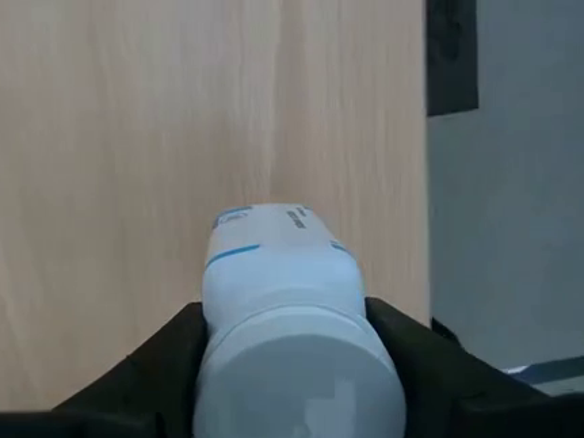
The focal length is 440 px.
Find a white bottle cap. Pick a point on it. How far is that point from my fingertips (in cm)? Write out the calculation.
Where the fingertips would meet: pixel (272, 322), depth ~ 10.9 cm
White bottle cap: pixel (300, 415), depth ~ 7.6 cm
Forward = object depth - fingertip depth = 7.6 - 10.9 = -3.3 cm
Right of the fingertips ~ 0.2 cm
Down from the fingertips ~ 1.1 cm
Straight-line distance = sqrt(forward**2 + right**2 + down**2) = sqrt((-3.3)**2 + 0.2**2 + 1.1**2) = 3.5 cm
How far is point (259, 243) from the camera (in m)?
0.10
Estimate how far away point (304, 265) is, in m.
0.09
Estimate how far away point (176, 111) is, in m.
0.16
